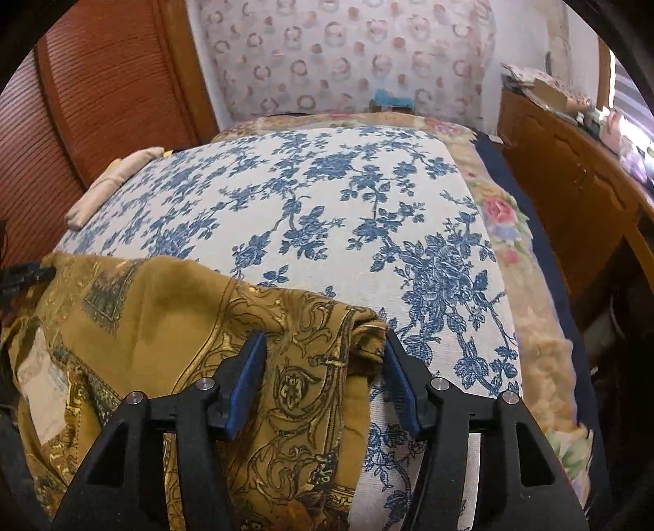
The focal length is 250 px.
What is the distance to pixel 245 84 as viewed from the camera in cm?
166.4

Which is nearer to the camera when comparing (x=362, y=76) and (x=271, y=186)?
(x=271, y=186)

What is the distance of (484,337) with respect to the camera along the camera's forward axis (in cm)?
11.1

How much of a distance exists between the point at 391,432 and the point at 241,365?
71 millimetres

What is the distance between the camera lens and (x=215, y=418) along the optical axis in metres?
0.061

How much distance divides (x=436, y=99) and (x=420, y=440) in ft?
6.865

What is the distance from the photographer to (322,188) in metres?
0.225

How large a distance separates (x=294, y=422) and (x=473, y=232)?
171 millimetres

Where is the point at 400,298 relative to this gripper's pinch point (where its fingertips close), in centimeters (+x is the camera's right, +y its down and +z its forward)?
(4.4, -2.0, 0.8)

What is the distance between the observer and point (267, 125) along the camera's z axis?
1201 millimetres

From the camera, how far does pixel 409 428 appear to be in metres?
0.064

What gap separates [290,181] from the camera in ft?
0.790

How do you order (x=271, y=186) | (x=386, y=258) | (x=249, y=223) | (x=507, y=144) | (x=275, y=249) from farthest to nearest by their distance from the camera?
(x=507, y=144) → (x=271, y=186) → (x=249, y=223) → (x=275, y=249) → (x=386, y=258)

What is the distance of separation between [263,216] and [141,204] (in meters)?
0.226

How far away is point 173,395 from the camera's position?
0.066m

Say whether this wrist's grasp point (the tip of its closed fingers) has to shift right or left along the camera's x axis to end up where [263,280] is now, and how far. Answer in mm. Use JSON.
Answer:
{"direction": "left", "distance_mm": 39}

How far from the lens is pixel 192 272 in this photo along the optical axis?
0.122m

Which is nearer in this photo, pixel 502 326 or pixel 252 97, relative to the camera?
pixel 502 326

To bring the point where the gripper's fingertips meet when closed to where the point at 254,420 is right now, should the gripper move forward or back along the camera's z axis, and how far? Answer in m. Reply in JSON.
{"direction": "back", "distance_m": 0.039}

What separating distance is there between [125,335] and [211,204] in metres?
0.168

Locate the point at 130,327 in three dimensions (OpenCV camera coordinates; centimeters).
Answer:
(-10.8, 3.3, 11.0)

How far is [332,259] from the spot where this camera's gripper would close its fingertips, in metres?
0.057

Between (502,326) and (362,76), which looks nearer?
(502,326)

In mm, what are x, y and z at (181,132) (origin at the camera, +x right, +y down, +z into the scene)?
(-764, -748, 1072)

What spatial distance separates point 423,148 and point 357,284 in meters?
0.218

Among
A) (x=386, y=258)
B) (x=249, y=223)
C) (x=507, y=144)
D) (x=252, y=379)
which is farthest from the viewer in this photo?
(x=507, y=144)

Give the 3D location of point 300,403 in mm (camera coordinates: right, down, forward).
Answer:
(-8, 53, 89)
